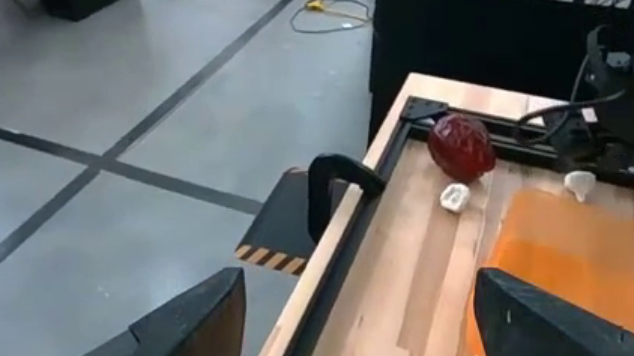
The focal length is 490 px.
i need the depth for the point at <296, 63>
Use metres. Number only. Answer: 2.669
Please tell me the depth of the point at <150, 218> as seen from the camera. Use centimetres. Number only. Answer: 178.3
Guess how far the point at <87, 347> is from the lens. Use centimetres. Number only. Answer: 137.8
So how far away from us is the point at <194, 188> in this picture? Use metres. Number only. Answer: 1.909
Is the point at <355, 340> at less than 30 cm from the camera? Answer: No.
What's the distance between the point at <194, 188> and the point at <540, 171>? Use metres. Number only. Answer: 1.492
